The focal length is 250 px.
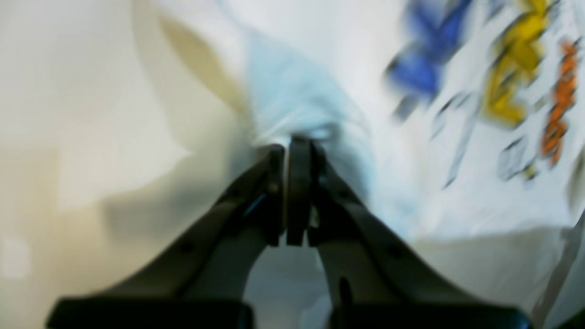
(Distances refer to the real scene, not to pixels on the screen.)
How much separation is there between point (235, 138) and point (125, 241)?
80mm

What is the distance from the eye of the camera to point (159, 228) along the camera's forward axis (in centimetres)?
13.6

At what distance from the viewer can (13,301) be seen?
4.82 inches

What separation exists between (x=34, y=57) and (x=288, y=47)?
0.12 m

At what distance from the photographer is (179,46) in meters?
0.13

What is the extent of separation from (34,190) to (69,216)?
19mm

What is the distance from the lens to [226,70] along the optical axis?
0.435ft

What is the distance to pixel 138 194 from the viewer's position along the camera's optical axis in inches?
5.17

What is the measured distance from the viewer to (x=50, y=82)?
115 mm

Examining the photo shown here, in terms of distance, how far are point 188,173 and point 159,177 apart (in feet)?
0.05

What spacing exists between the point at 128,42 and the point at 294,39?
0.08 metres

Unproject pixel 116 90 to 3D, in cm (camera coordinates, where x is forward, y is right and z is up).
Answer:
(12.3, -9.1, 3.8)

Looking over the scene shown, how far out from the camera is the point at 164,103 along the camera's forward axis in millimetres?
130

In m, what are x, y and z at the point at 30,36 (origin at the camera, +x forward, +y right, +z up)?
(0.111, -0.123, 0.060)

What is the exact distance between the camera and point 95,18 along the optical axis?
117mm

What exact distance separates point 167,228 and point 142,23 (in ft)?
0.35

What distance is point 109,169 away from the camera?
126 millimetres

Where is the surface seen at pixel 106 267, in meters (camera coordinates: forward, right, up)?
(0.131, -0.101, -0.053)
